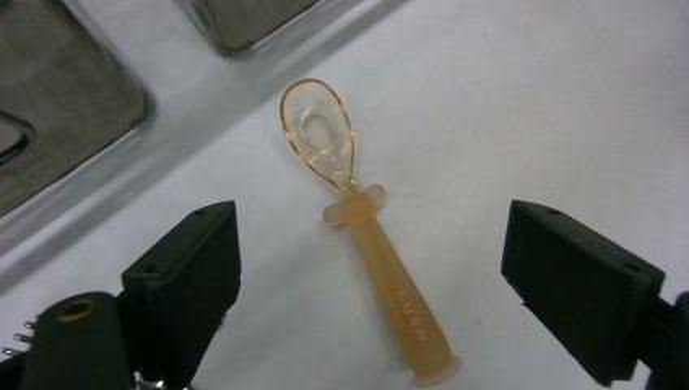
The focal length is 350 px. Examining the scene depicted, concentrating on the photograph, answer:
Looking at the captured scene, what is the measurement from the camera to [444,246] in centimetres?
15.6

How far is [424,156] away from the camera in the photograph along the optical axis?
0.527 feet

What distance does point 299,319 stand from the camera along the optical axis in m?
0.146

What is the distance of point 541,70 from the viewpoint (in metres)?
0.173

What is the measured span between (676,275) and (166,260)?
21.4 cm

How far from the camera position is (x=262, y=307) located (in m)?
0.145

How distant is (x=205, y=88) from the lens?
156 mm

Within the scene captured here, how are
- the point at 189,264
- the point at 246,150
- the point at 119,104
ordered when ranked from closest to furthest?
1. the point at 189,264
2. the point at 119,104
3. the point at 246,150

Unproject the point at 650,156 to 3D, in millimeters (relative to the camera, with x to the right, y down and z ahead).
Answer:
(150, -19, 172)

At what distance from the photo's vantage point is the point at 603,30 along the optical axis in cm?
18.0

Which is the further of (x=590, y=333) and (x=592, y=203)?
(x=592, y=203)

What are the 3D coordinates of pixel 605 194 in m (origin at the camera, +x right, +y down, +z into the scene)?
(0.124, -0.001, 0.167)

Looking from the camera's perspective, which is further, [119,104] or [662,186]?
[662,186]

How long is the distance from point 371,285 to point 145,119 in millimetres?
120

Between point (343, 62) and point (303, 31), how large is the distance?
2.4 centimetres

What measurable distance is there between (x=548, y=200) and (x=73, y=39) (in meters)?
0.188

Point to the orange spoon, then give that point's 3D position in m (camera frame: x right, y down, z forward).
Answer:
(371, 244), at (0.011, 0.020, 0.143)

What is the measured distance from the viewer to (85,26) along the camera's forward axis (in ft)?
0.339
